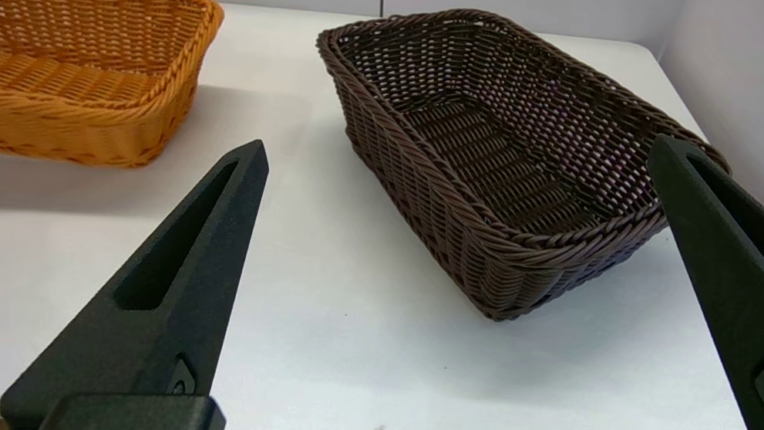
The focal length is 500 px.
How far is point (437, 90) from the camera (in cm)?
50.6
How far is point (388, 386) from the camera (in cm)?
28.5
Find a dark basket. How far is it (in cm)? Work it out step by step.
Pixel: (503, 148)
Edge pixels: (397, 208), (578, 61)
Apparent size = sqrt((578 - 397)^2 + (208 - 61)^2) = 233 px
Actual size: about 19.4 cm
Depth = focal length * actual size / apparent size = 500 * 19.4 / 233 = 41.6 cm
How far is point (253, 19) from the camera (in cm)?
65.1
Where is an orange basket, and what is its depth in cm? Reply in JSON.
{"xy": [48, 71], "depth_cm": 48.7}
